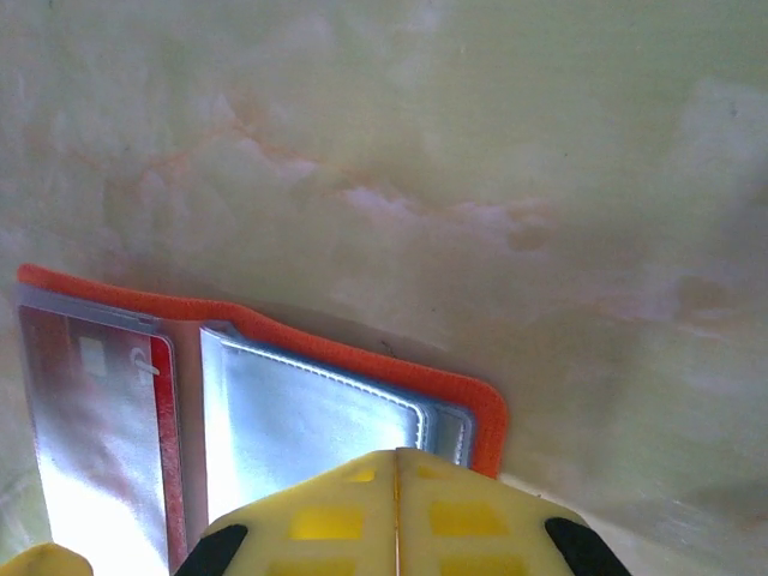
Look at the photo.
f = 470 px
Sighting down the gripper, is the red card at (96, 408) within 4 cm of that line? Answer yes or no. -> No
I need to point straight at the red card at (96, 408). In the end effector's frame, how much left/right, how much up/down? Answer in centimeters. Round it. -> 9 cm to the left / 2 cm down
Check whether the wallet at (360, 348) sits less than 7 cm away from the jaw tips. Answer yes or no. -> Yes
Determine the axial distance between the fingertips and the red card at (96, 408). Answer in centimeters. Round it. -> Approximately 4 cm
